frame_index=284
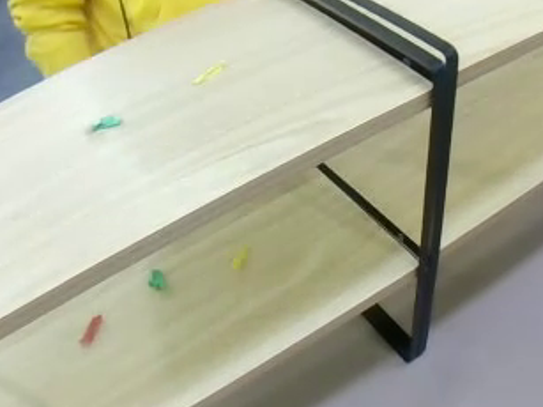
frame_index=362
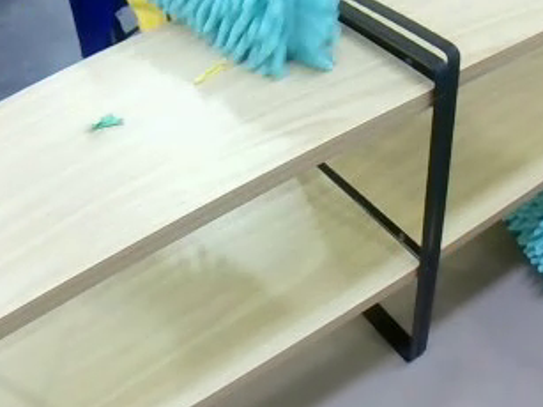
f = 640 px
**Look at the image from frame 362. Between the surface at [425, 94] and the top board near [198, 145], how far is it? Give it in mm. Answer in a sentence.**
It comes to 144 millimeters.

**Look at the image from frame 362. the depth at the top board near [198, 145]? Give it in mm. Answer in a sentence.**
The top board near [198, 145] sits about 382 millimeters away.

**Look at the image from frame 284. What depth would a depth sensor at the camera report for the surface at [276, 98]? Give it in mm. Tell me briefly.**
Depth: 407 millimeters.

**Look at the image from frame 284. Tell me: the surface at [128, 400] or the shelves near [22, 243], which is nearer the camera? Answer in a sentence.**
It looks like the shelves near [22, 243] is nearer.

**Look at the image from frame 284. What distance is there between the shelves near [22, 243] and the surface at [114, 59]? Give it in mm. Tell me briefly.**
Straight line: 179 millimeters.

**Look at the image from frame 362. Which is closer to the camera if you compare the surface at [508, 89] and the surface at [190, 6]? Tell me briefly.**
Looks like the surface at [190, 6].

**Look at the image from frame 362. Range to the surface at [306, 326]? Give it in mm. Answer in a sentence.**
That's 497 millimeters.

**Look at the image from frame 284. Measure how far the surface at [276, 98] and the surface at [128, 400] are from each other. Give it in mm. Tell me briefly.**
Around 255 millimeters.

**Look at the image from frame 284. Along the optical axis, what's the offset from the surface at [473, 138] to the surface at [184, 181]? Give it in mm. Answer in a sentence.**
My estimate is -263 millimeters.

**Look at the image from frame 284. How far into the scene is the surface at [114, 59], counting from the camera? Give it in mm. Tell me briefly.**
Estimated at 467 millimeters.

